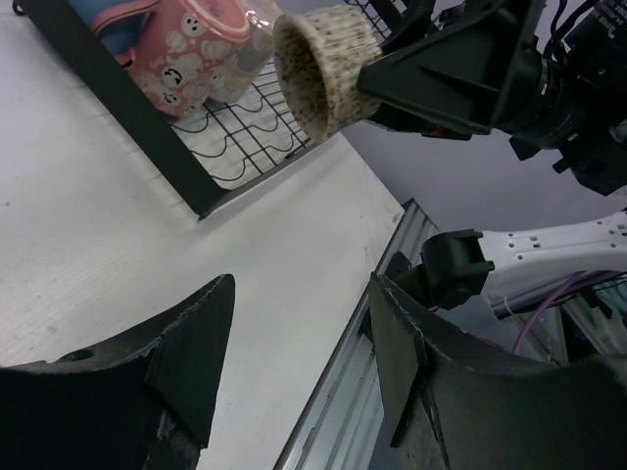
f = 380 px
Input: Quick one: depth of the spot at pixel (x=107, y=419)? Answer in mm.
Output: 65 mm
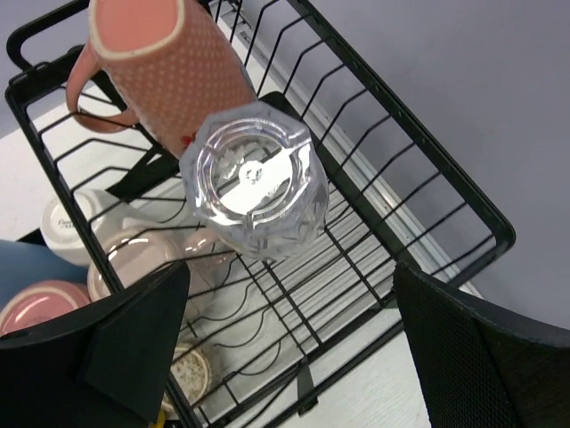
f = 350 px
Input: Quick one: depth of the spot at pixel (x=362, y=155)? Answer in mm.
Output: 485 mm
